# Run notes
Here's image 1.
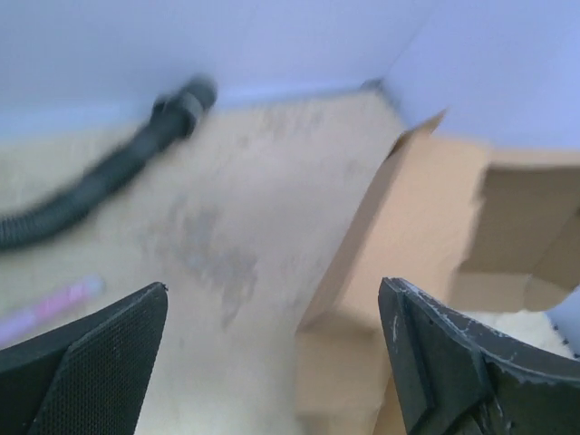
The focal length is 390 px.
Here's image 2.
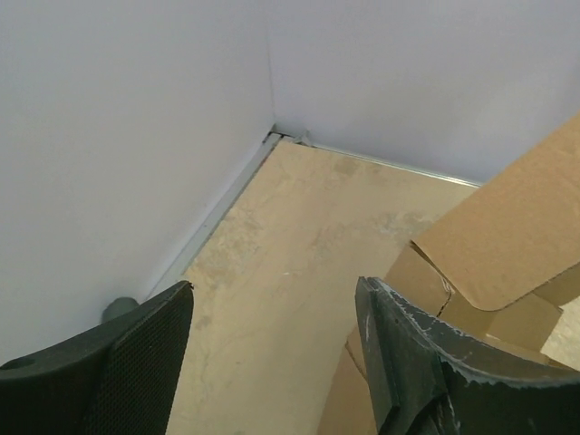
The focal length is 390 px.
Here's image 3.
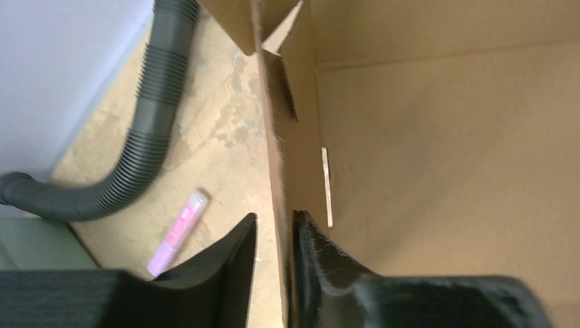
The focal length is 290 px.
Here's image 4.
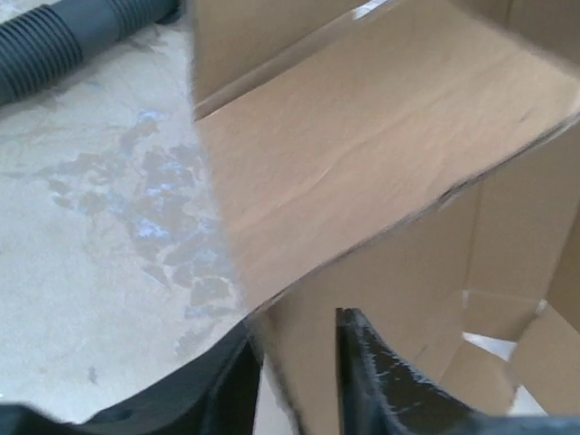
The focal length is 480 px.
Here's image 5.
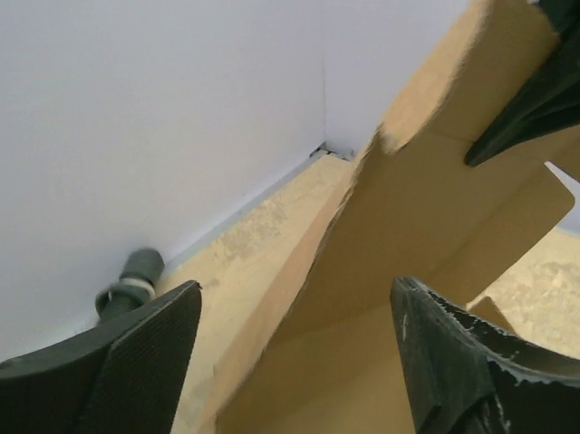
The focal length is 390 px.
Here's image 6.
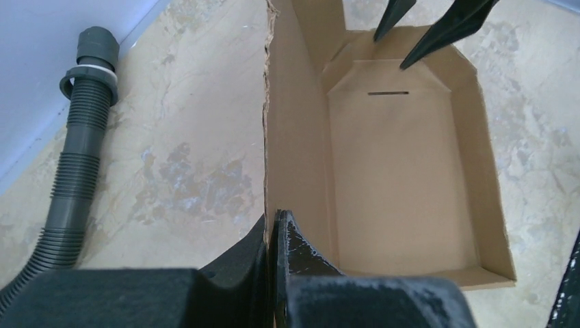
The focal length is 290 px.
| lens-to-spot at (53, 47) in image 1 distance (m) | 0.478 |
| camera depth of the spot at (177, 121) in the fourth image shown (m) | 0.416 |
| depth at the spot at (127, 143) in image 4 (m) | 0.393 |
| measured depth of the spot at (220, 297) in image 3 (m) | 0.064 |
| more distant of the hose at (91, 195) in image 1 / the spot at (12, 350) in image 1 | hose at (91, 195) in image 1 |
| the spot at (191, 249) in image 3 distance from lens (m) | 0.352 |
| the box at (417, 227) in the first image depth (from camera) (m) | 0.268 |
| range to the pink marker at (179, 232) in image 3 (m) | 0.341 |
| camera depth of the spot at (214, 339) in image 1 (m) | 0.480 |
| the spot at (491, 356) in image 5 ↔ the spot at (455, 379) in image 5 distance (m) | 0.016 |
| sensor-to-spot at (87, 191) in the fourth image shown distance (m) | 0.368 |
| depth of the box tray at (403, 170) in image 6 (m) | 0.405 |
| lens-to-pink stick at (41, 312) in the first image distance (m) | 0.416 |
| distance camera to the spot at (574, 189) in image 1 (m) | 0.398 |
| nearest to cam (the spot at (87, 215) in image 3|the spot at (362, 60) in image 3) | spot at (362, 60) in image 3 |
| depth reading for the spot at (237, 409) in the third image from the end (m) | 0.093 |
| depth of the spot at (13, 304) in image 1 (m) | 0.420 |
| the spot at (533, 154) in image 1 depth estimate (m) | 0.333 |
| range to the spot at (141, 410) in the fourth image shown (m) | 0.074 |
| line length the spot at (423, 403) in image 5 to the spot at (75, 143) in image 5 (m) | 0.499 |
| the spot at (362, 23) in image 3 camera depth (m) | 0.214 |
